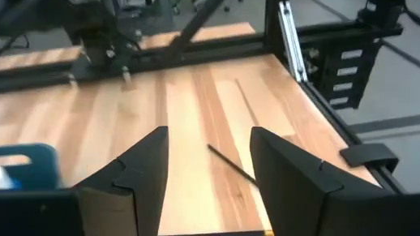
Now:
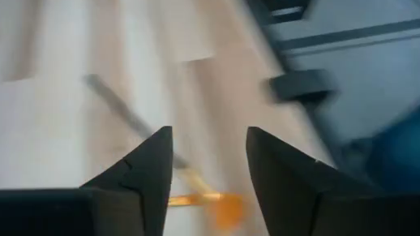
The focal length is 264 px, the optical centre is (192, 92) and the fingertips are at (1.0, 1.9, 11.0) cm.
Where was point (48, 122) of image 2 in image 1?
[185, 176]
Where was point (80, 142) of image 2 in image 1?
[211, 190]
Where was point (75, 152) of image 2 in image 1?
[209, 196]
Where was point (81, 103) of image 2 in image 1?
[205, 164]
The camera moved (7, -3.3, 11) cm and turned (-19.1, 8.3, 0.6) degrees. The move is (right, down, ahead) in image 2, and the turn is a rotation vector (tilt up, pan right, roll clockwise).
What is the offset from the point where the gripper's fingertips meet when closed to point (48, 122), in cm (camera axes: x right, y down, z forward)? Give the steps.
In image 1: (185, 176)
Lens distortion: small
Without the rotation = (185, 176) rotated by (19.1, -8.3, -0.6) degrees = (148, 86)
Disparity in x = 148 − 48 = 100 px
Pixels from centre = 148 − 192 = -44 px
Depth = (focal length × move right − pixels from centre × move ahead) / disparity = (264 × 7 − (-44) × 11) / 100 = (1848 − (-484)) / 100 = 2332 / 100 = 23.3 cm
Right of the camera = (x − centre x) × depth / focal length = (48 − 192) × 23.3 / 264 = -12.7 cm
Down from the camera = (y − centre y) × depth / focal length = (122 − 92) × 23.3 / 264 = 2.6 cm
Offset = (right, down, depth) − fingertips = (-12.7, 2.6, 23.3) − (1.0, 1.9, 11.0) = (-13.7, 0.7, 12.3) cm
If I closed now, would that point be between the fingertips? no
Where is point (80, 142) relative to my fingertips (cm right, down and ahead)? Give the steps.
In image 1: (211, 190)
Lens distortion: small
Without the rotation = (211, 190) rotated by (19.1, -8.3, -0.6) degrees = (173, 98)
Disparity in x = 173 − 80 = 93 px
Pixels from centre = 173 − 192 = -19 px
Depth = (focal length × move right − pixels from centre × move ahead) / disparity = (264 × 7 − (-19) × 11) / 93 = (1848 − (-209)) / 93 = 2057 / 93 = 22.1 cm
Right of the camera = (x − centre x) × depth / focal length = (80 − 192) × 22.1 / 264 = -9.4 cm
Down from the camera = (y − centre y) × depth / focal length = (142 − 92) × 22.1 / 264 = 4.2 cm
Offset = (right, down, depth) − fingertips = (-9.4, 4.2, 22.1) − (1.0, 1.9, 11.0) = (-10.4, 2.3, 11.1) cm
If I closed now, would that point be between the fingertips? no
